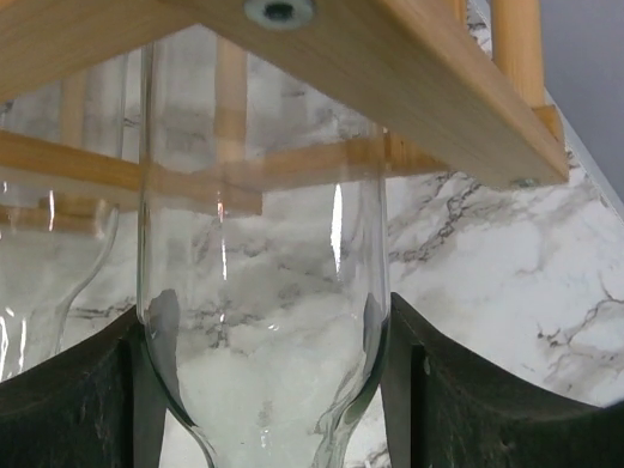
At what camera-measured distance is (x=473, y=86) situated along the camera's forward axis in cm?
7.8

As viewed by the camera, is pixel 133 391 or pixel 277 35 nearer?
pixel 277 35

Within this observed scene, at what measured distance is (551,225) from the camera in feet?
1.044

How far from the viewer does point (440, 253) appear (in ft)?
0.990

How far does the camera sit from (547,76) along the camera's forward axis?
359 mm

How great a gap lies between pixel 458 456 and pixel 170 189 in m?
0.085

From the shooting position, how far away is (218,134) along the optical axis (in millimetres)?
118

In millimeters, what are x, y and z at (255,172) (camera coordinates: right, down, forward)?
(-13, -14, 120)

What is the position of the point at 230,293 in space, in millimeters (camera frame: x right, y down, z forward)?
(-19, 14, 122)

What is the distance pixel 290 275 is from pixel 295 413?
0.035 m

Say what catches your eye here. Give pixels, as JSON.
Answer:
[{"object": "clear glass wine bottle", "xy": [267, 247]}]

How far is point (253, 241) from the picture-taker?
12.1 centimetres

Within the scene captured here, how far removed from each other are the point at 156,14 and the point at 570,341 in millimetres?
312

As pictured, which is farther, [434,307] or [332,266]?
[434,307]

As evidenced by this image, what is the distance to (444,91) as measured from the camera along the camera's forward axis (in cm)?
7.8

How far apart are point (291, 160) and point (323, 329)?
0.042m

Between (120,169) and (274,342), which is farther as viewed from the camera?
(120,169)

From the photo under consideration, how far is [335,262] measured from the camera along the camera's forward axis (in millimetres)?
128
